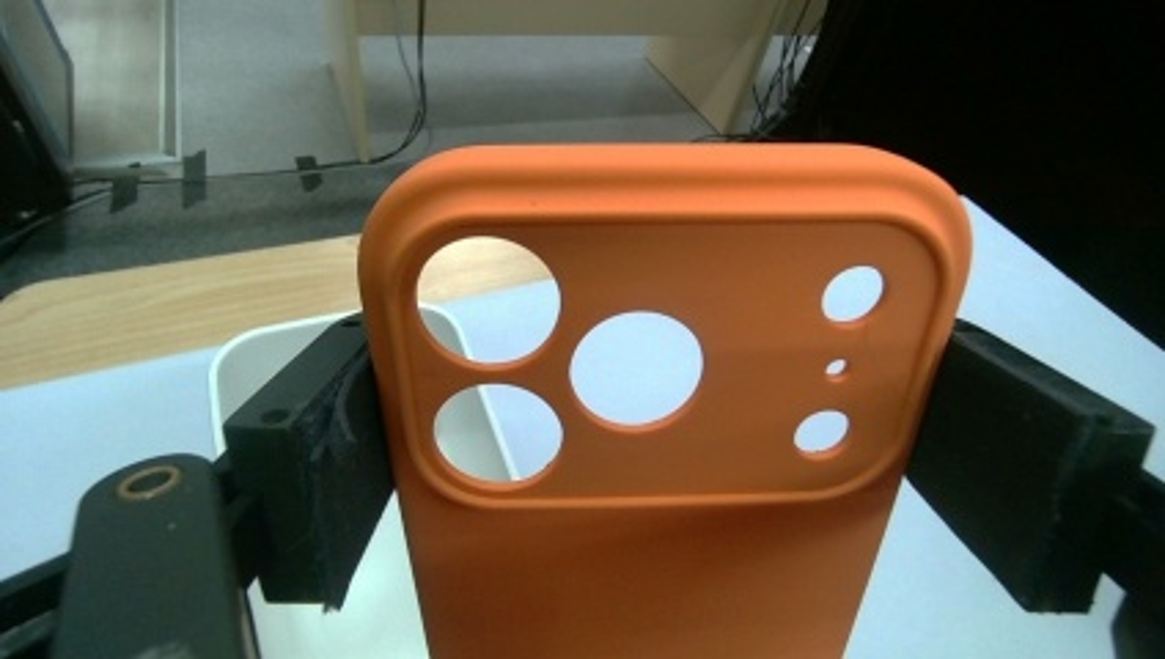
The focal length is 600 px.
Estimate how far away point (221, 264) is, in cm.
40.8
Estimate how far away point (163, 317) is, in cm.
37.1
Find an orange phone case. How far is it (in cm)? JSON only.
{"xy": [685, 542], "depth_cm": 9.2}
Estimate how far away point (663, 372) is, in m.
0.391
